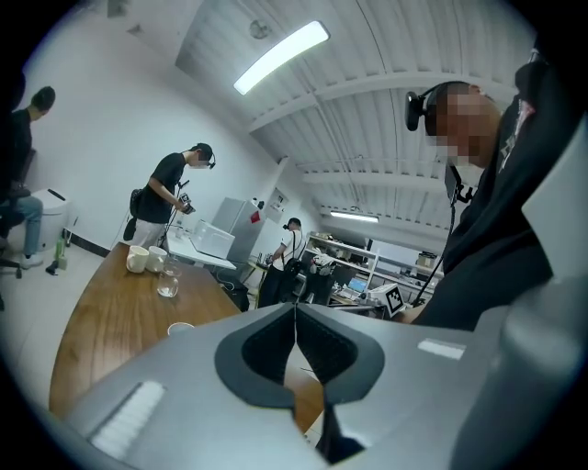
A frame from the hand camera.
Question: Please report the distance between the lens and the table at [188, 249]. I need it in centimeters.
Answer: 102

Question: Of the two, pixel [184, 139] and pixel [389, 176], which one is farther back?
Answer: pixel [389, 176]

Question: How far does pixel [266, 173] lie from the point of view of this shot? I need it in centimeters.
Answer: 257

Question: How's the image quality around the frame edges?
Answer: The wide fisheye view bends straight lines and the corners fade to black.

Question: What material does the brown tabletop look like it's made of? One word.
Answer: Wood

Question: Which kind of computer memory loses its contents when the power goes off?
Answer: Volatile memory, such as RAM

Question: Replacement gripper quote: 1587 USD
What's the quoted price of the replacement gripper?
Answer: 1587 USD

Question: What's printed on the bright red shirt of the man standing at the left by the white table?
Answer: His shirt is black, not red.

